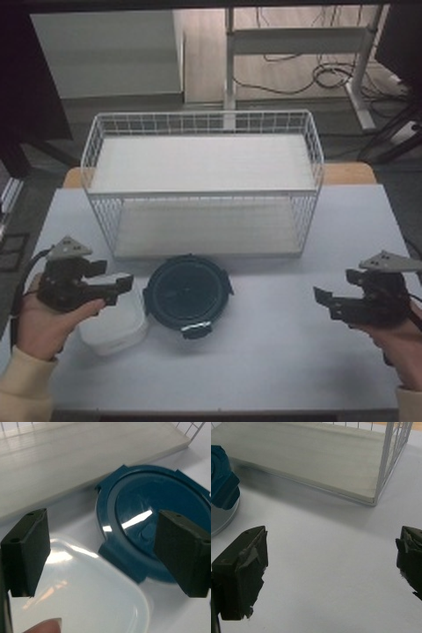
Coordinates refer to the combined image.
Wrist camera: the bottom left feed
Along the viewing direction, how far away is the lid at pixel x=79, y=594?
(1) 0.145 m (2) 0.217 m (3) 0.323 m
(2)
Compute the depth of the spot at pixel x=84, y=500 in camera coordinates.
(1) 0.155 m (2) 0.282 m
(2)
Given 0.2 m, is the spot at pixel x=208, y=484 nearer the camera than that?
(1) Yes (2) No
(2)
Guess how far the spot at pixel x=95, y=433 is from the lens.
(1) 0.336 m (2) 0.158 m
(1)
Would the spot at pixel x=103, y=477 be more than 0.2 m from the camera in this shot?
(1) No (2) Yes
(2)
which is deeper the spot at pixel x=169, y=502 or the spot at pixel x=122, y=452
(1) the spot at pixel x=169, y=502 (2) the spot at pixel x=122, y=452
(2)
